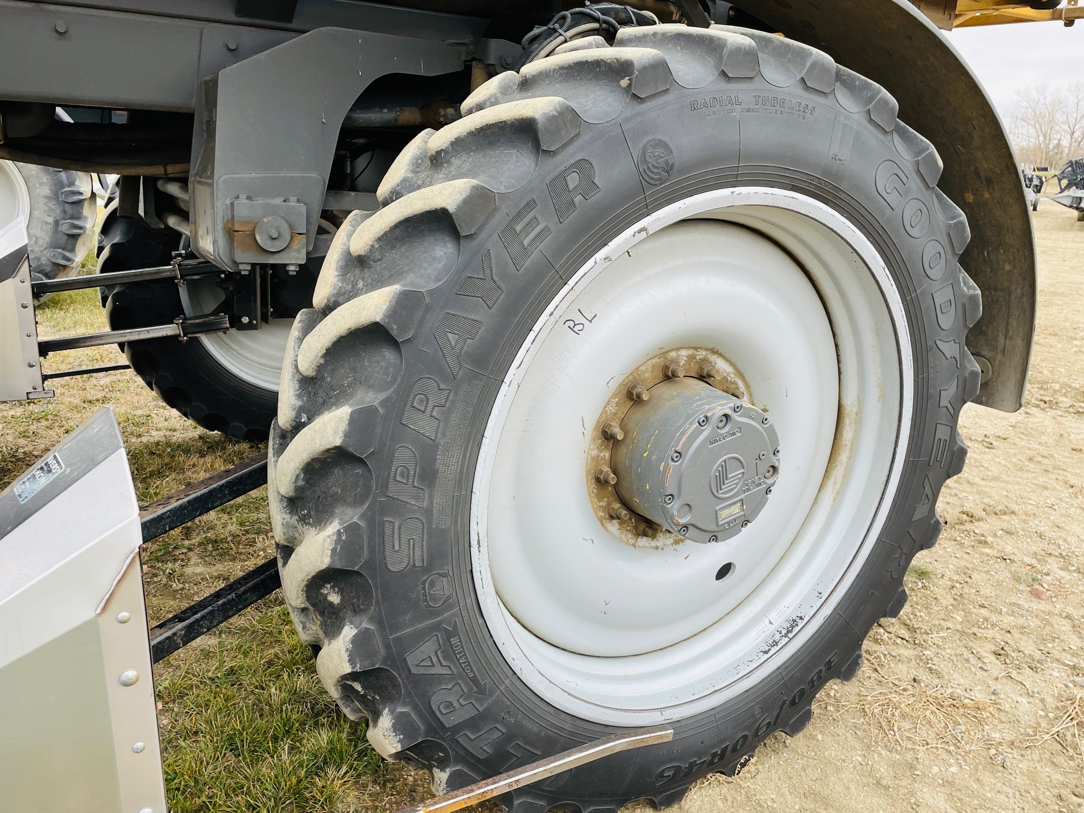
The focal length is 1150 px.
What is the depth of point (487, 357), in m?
2.15
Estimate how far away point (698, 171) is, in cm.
229.6
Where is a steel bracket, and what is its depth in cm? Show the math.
Pixel: (286, 133)
Endpoints: (193, 246), (379, 34)
Size in the image = sqrt((379 - 193)^2 + (246 - 34)^2) = 282 px
True size: about 64.4 cm
Depth = focal length * true size / size in the image = 1150 * 64.4 / 282 = 262.6 cm
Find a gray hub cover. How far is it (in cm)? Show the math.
Pixel: (695, 461)
Endpoints: (621, 422), (767, 498)
Size in the image = sqrt((767 - 621)^2 + (498 - 422)^2) = 165 px
True size: about 35.4 cm
Depth = focal length * true size / size in the image = 1150 * 35.4 / 165 = 246.7 cm
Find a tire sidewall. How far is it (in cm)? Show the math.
Pixel: (488, 354)
Endpoints: (450, 782), (813, 93)
Size in the image = sqrt((813 - 450)^2 + (782 - 93)^2) = 779 px
True size: about 155.4 cm
Depth = focal length * true size / size in the image = 1150 * 155.4 / 779 = 229.4 cm
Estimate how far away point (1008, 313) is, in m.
3.03
